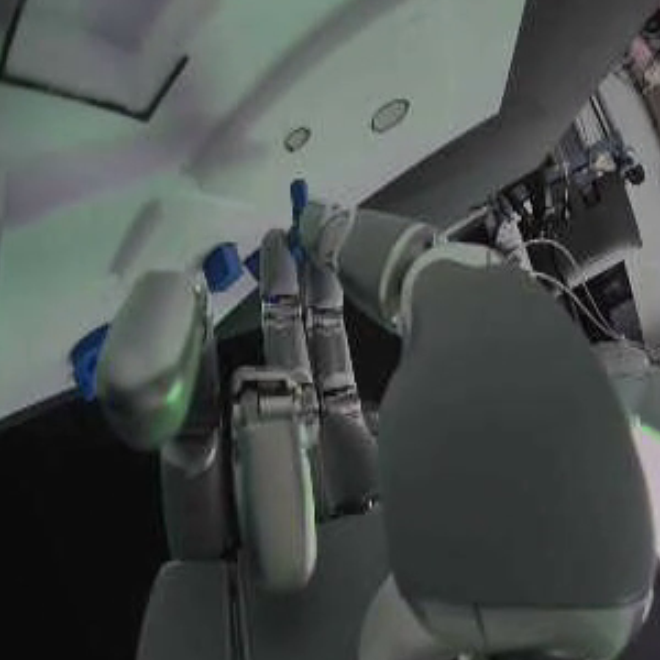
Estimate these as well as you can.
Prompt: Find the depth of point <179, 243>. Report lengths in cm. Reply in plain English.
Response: I'd say 14.8 centimeters.

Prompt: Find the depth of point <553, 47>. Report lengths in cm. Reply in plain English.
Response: I'd say 12.8 centimeters.

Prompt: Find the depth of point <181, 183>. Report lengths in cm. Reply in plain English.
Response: I'd say 11.4 centimeters.

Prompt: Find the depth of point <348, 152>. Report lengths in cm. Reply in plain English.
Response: I'd say 15.7 centimeters.

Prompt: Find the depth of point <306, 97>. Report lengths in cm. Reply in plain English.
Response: I'd say 10.4 centimeters.

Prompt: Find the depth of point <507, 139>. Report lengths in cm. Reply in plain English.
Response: I'd say 27.0 centimeters.

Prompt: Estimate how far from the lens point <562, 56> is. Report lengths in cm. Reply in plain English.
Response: Maybe 13.9 centimeters.

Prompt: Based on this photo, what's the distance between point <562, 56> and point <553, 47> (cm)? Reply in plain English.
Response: I get 2.5 centimeters.

